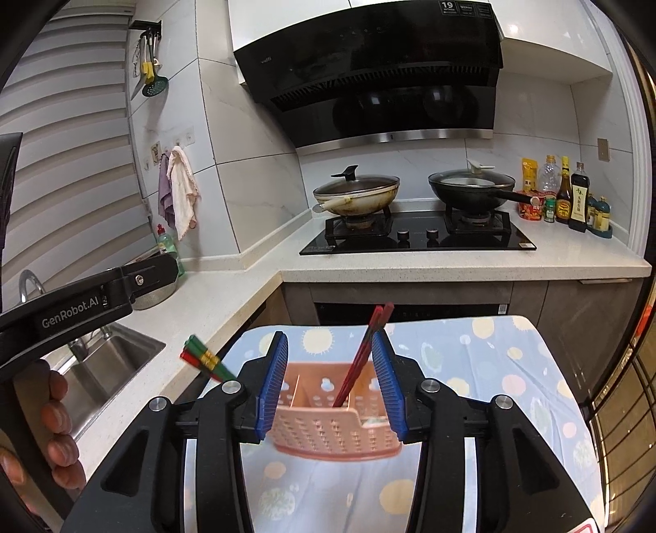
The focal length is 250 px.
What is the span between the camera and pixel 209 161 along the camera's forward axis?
2.197 feet

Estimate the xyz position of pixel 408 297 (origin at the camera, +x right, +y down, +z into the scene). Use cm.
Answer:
(21.4, 6.0, 67.3)

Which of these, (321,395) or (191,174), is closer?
(321,395)

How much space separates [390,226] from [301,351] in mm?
603

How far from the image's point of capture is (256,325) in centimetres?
65.6

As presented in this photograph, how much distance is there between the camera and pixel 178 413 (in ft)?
0.219

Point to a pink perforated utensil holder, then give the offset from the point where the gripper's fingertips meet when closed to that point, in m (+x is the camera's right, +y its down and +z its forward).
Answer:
(328, 427), offset (-0.002, 0.125, 0.108)

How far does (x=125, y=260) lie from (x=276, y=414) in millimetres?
953

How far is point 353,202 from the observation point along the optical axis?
0.795 meters

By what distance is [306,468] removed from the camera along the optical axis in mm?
278

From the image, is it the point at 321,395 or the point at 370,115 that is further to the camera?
the point at 370,115

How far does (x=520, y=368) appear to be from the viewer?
1.103 feet

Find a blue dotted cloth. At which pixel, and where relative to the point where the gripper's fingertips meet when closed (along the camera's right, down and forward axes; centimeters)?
[472, 361], offset (25.5, 11.8, 25.9)

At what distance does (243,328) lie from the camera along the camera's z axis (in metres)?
0.603

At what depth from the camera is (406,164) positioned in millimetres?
1024

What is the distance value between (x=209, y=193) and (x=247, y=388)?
0.797 m

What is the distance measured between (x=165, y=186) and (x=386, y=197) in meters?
0.765

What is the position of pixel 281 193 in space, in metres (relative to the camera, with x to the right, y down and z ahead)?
(-0.206, -0.351, 1.035)

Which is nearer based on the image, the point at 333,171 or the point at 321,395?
the point at 321,395
